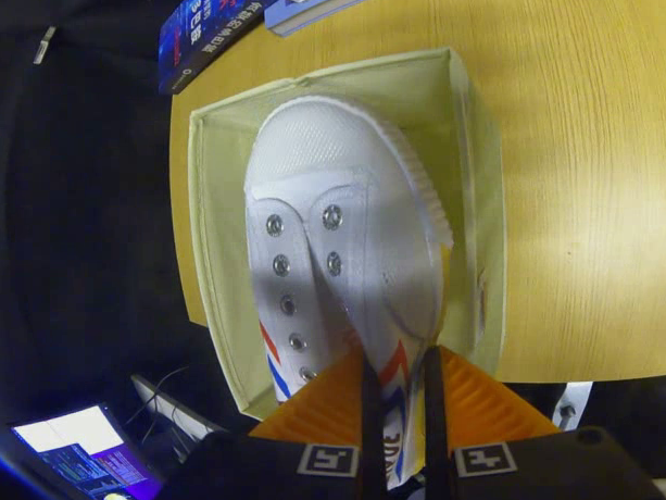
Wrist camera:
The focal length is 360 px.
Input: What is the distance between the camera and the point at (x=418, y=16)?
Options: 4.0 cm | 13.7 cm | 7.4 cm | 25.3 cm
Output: 25.3 cm
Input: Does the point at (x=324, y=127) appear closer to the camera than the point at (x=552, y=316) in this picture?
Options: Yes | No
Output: Yes
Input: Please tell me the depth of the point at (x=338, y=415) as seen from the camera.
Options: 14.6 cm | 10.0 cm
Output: 10.0 cm
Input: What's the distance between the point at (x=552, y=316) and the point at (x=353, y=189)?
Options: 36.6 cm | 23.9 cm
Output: 23.9 cm
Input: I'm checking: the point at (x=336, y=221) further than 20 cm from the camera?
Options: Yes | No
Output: No
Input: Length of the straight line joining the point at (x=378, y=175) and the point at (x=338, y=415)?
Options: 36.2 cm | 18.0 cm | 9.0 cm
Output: 9.0 cm
